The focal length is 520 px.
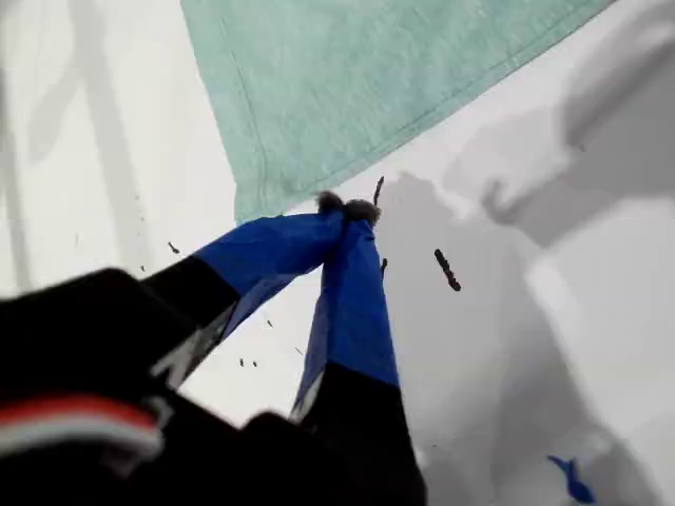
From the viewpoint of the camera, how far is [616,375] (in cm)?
14.1

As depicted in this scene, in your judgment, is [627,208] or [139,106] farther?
[139,106]

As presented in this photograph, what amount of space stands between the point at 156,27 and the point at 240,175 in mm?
89

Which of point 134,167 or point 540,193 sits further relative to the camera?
point 134,167

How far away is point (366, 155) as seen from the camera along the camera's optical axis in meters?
0.179

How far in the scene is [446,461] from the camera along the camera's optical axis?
0.173 m

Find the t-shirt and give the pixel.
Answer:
[348, 84]

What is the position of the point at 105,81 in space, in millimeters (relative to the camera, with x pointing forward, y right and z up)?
(271, -119, 89)

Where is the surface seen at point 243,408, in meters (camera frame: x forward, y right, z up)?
(0.228, -0.040, -0.068)

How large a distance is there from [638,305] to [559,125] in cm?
5.2

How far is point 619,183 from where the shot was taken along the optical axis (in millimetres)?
136

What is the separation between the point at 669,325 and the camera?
0.133 metres

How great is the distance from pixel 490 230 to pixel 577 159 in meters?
0.030

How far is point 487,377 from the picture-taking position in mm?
162

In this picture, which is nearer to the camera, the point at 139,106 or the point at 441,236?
the point at 441,236

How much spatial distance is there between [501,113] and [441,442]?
107 millimetres

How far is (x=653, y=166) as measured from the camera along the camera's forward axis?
13.1 cm

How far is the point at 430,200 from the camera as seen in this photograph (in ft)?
0.542
